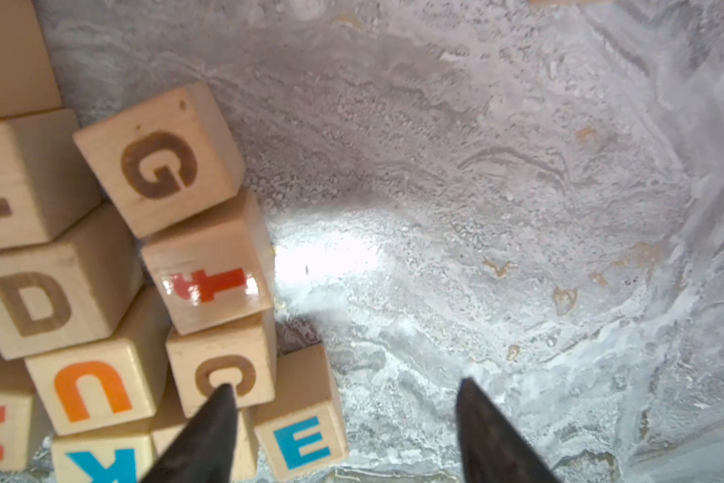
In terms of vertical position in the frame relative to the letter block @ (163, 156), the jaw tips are further down.
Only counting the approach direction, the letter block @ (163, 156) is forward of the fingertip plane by 2.4 centimeters.
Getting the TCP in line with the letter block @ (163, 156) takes 4.8 centimeters to the left and 5.5 centimeters up.
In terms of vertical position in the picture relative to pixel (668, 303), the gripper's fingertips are further down.
